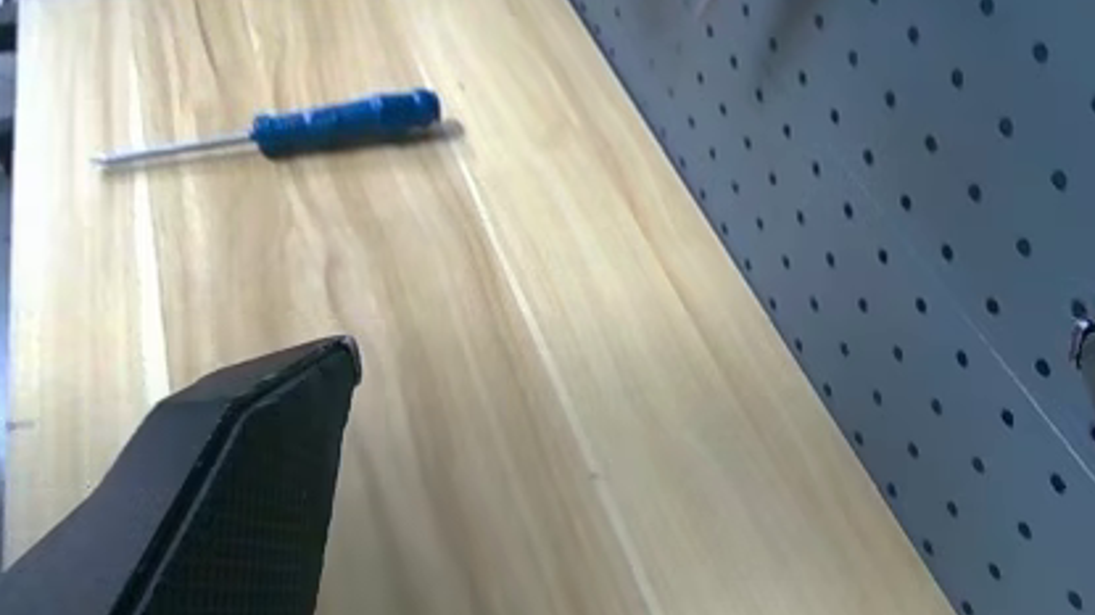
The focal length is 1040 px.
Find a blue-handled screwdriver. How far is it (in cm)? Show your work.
Position in the image: (389, 117)
Edge pixels: (99, 165), (438, 109)
Span in pixels = √((438 − 99)² + (165 − 109)²) = 344 px
Real span ≈ 15.2 cm
Distance = focal length × real span ÷ span in pixels = 1040 × 15.2 ÷ 344 = 46.0 cm
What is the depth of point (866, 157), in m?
0.362
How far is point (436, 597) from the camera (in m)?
0.322
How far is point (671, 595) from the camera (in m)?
0.331
